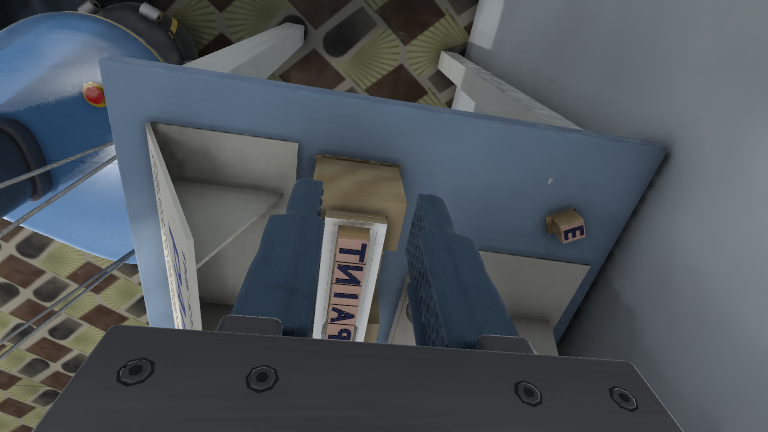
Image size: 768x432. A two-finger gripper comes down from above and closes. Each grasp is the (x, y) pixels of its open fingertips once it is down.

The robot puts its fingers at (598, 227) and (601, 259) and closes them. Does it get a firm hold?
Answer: No

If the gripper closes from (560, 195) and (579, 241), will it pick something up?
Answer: Yes

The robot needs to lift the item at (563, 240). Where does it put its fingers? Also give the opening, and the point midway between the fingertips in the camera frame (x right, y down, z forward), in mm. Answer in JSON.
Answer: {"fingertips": [[527, 228], [598, 218]], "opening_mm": 70, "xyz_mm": [174, 7, 367]}

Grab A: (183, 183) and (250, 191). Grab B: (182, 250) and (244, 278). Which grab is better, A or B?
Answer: B

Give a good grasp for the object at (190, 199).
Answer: [[183, 254], [243, 257]]

